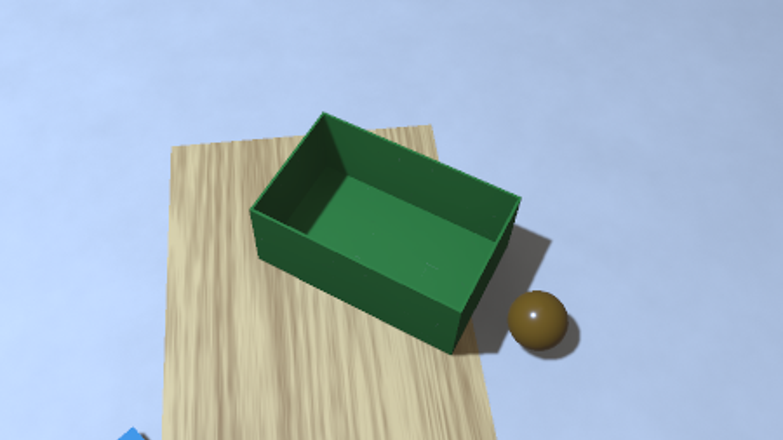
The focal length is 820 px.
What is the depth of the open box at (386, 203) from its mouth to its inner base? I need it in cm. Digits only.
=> 7
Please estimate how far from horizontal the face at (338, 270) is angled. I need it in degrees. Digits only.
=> 90
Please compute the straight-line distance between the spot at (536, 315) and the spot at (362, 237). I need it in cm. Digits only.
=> 15
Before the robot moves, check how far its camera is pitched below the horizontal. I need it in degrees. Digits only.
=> 58
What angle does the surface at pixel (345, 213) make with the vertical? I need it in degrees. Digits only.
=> 90
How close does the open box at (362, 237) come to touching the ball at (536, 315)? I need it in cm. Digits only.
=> 2
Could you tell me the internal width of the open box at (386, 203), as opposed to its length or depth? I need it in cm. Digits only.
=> 10
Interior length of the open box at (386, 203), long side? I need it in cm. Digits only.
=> 16
